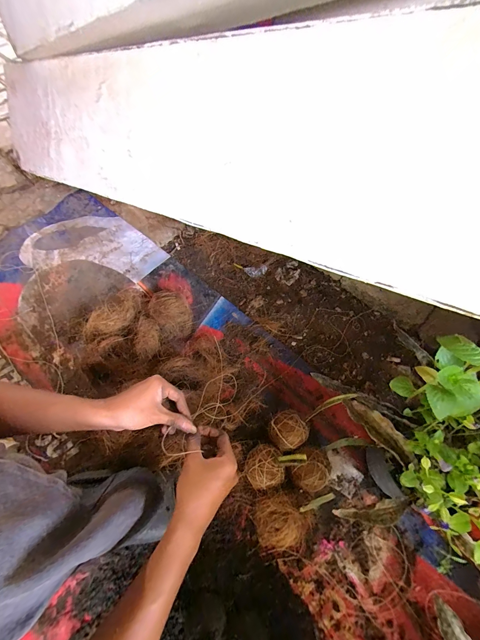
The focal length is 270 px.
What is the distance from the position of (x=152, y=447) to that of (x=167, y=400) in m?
0.111

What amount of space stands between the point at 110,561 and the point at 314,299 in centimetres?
66.7

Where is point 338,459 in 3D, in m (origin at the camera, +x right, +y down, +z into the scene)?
(0.188, 0.266, 0.525)

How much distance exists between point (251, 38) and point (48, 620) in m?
0.889

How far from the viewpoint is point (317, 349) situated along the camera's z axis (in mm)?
654

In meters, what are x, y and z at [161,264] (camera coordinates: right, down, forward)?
(-0.213, -0.149, 0.735)

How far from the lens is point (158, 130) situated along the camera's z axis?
1.630 ft

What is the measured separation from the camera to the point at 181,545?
29.8 centimetres

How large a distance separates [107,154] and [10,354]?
498 mm

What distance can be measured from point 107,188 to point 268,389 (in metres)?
0.570

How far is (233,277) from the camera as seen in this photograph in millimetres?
733

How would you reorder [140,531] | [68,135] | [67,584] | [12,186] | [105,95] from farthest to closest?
[12,186]
[68,135]
[105,95]
[67,584]
[140,531]

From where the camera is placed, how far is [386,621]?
43.3cm

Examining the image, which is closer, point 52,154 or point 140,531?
point 140,531

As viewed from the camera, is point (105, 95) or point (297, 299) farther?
point (297, 299)

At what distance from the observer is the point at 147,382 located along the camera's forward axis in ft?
1.292

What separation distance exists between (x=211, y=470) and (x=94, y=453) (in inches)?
12.65

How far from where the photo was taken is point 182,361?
0.507m

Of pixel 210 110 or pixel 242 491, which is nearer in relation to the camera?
pixel 210 110

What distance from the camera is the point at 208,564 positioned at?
0.458m

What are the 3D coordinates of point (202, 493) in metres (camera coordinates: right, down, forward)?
(-0.044, 0.207, 0.328)

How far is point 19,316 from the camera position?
2.180 ft

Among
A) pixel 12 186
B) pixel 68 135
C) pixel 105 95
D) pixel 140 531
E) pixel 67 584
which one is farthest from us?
pixel 12 186
